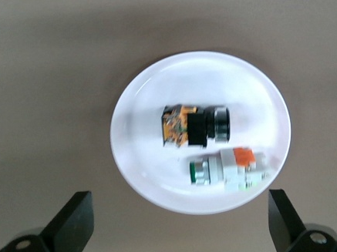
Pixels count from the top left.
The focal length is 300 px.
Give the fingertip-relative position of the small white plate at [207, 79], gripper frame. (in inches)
0.8 right, 2.0 up, 5.8 forward
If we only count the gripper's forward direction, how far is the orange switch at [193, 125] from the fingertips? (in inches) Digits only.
5.0
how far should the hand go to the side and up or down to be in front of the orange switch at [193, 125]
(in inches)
0.2 right, 0.3 up
